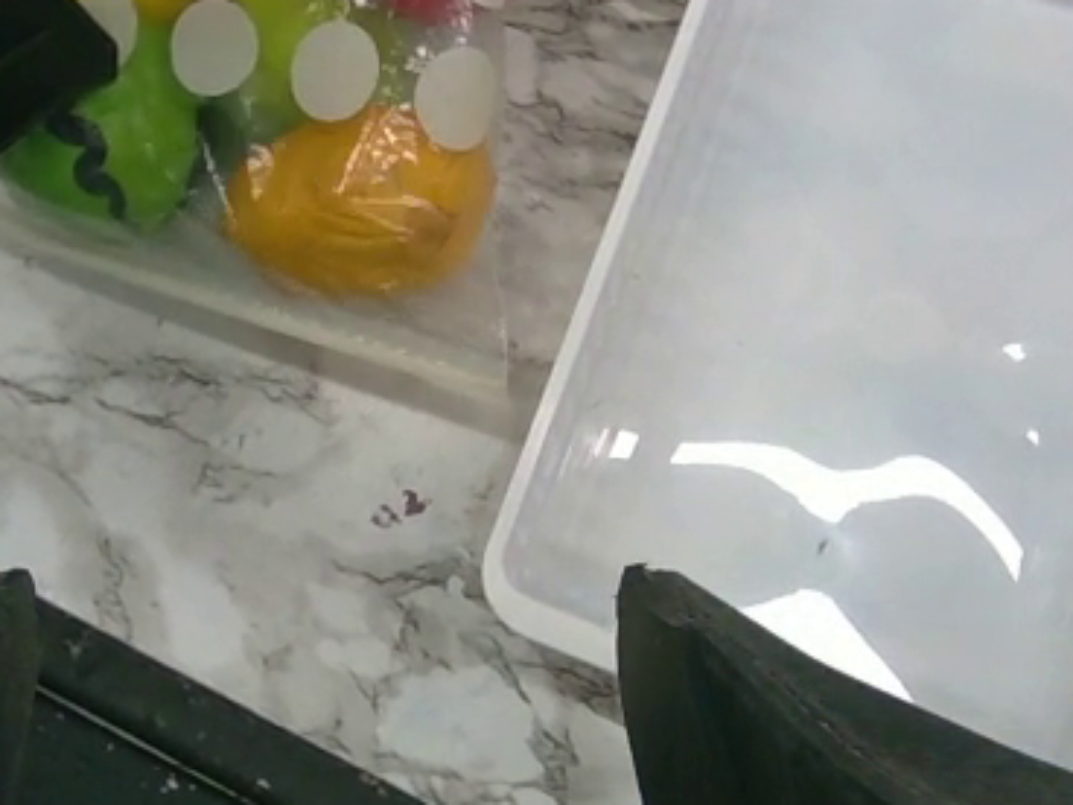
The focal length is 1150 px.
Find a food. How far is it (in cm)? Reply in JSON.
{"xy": [357, 205], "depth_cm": 36.7}
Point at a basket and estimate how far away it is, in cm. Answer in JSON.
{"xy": [928, 366], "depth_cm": 39.8}
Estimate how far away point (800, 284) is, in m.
0.408
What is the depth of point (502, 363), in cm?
42.1
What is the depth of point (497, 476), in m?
0.415
